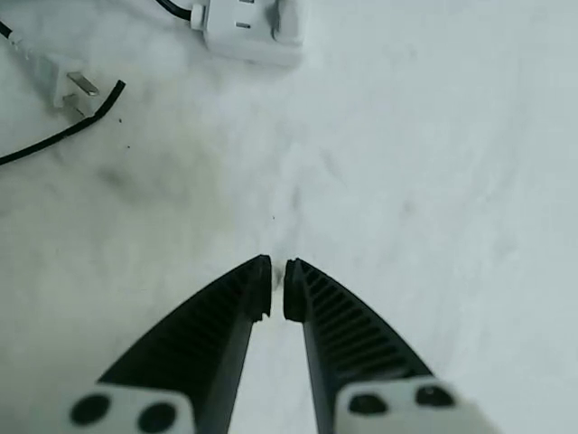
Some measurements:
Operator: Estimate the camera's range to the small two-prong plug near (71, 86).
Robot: 196 millimeters
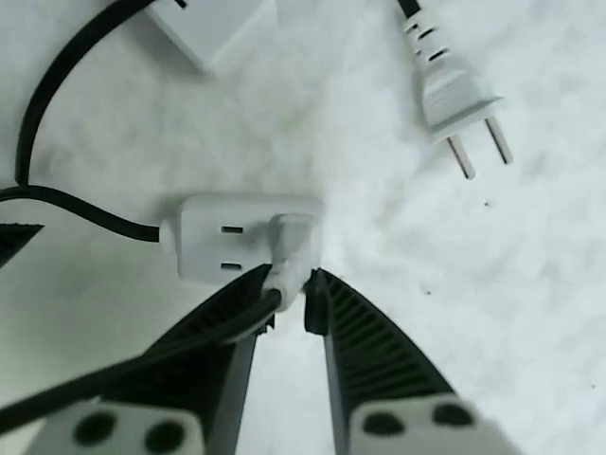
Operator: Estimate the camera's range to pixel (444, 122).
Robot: 128 millimeters
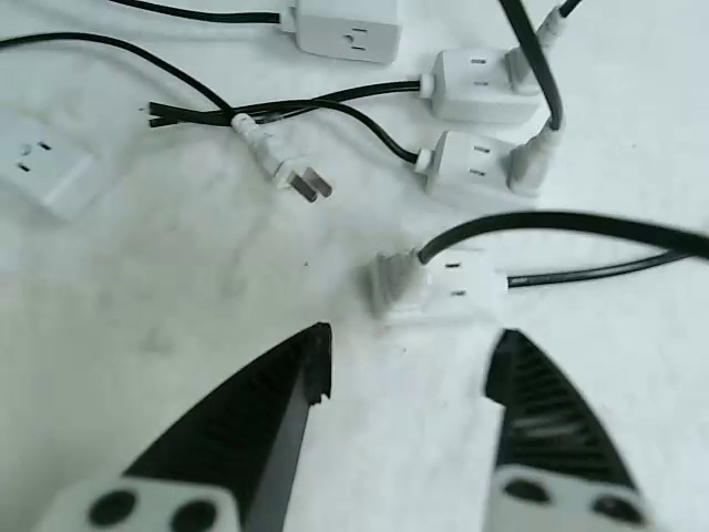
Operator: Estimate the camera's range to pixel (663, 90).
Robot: 249 millimeters
